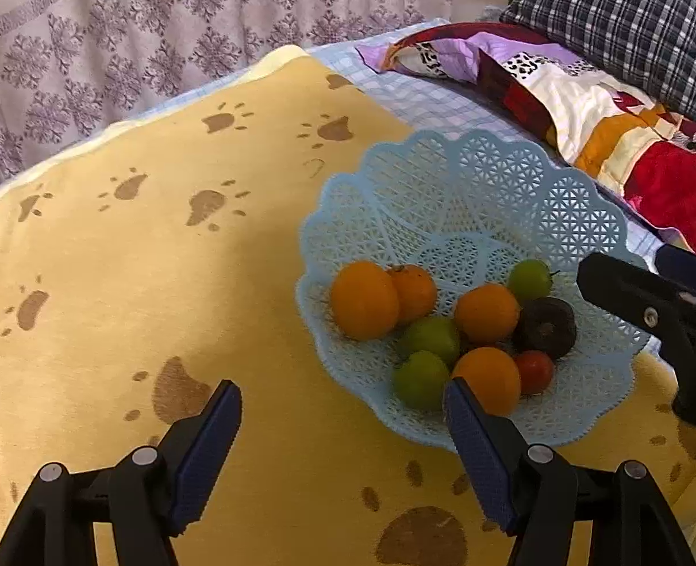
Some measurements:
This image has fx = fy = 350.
(1) Please tell me the depth of the point at (x=255, y=355) as seen from the camera. Don't use digits.
Solution: Two hundred one millimetres.
(2) Is the gap between the camera and the point at (x=388, y=67) smaller than 300 millimetres?
Solution: No.
(3) I'd like the distance from the camera to the point at (x=116, y=126). Don't use digits.
Solution: Three hundred eighty-three millimetres.
(4) From where the camera stands, is the point at (x=597, y=479) or the point at (x=545, y=229) closer?
Solution: The point at (x=597, y=479).
(5) Please tell me the depth of the point at (x=486, y=446) as seen from the camera. Don't use digits.
Solution: Seventy-eight millimetres.
